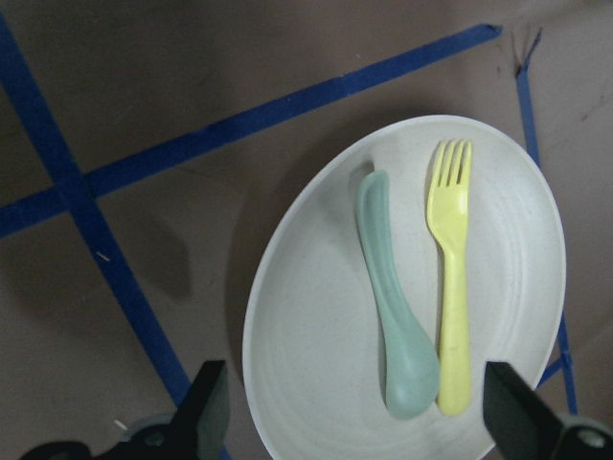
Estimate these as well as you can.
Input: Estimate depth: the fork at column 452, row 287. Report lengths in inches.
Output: 9.7 inches
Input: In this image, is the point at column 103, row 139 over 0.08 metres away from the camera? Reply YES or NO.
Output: YES
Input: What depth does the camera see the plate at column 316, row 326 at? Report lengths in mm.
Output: 226 millimetres
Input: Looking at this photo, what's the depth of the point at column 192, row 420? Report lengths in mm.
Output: 114 millimetres
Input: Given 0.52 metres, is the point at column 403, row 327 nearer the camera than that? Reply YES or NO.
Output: YES
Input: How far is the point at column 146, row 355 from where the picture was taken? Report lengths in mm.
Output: 190 millimetres
